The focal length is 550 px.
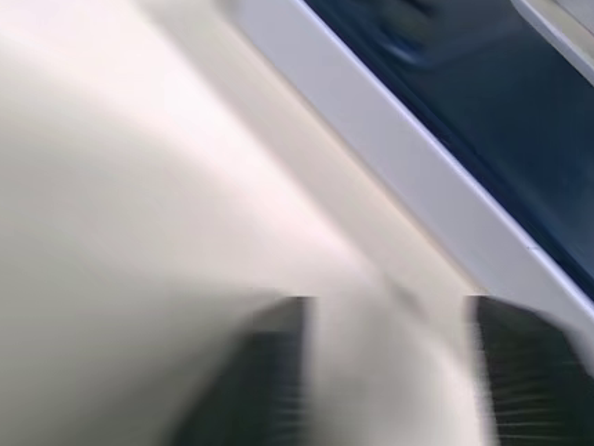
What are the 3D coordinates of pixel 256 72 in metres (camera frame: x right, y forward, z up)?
(-0.010, 0.150, 0.040)

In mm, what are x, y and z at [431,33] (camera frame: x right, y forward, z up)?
(36, 145, 50)

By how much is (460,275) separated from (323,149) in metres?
0.047

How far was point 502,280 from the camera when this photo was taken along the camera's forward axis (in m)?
0.121

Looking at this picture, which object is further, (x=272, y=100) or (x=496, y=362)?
(x=272, y=100)

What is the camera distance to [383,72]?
0.428 feet

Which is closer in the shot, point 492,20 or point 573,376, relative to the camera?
point 573,376

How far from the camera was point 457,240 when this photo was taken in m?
0.128

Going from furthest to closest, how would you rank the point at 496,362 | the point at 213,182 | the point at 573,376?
the point at 213,182
the point at 496,362
the point at 573,376

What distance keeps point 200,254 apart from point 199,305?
12mm

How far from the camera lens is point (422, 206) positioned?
133mm

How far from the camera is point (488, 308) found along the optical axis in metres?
0.104

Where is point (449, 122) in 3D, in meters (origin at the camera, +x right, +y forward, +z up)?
(0.036, 0.128, 0.024)

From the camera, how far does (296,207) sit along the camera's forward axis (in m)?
0.130

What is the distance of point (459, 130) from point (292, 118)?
0.143 feet

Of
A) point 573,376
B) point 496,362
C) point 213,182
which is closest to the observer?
point 573,376

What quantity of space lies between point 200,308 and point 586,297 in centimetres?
8.4

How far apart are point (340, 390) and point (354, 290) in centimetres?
2.5

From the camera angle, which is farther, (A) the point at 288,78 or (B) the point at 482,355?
(A) the point at 288,78

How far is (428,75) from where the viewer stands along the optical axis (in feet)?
0.443

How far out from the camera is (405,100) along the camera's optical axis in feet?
0.418

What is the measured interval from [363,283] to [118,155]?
0.198 feet

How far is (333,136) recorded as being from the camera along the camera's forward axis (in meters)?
0.146
